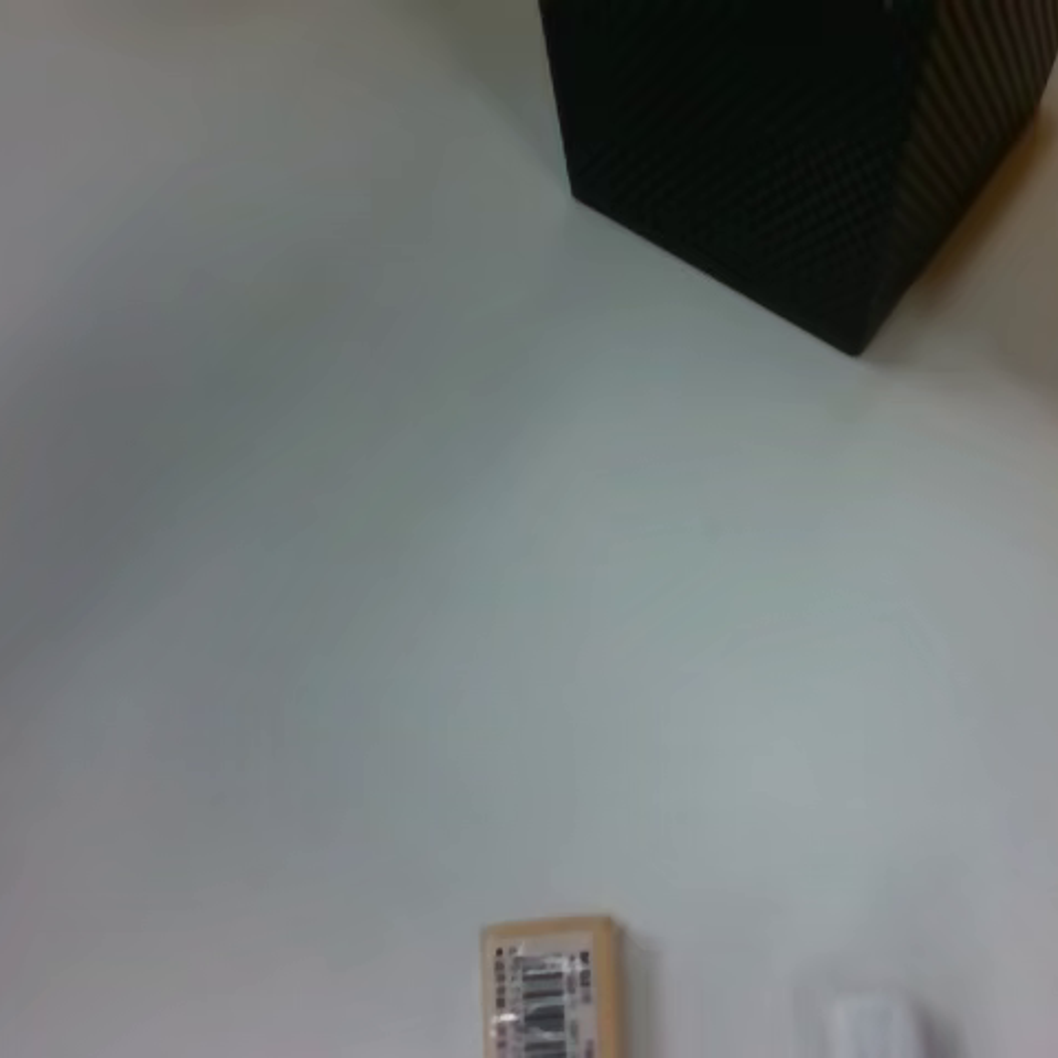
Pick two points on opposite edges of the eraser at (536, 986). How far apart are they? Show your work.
Actual size ≈ 2.3 cm
Opposite edges: (481, 986), (624, 986)
Apparent size = 624 - 481 = 143 px
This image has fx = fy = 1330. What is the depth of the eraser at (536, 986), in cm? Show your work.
Distance from the camera = focal length · actual size / apparent size = 1330 · 2.3 / 143 = 21.4 cm
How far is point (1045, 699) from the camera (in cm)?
23.8
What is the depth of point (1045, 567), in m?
0.25
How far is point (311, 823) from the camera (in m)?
0.24
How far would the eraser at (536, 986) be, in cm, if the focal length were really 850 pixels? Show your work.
Distance from the camera = focal length · actual size / apparent size = 850 · 2.3 / 143 = 13.7 cm
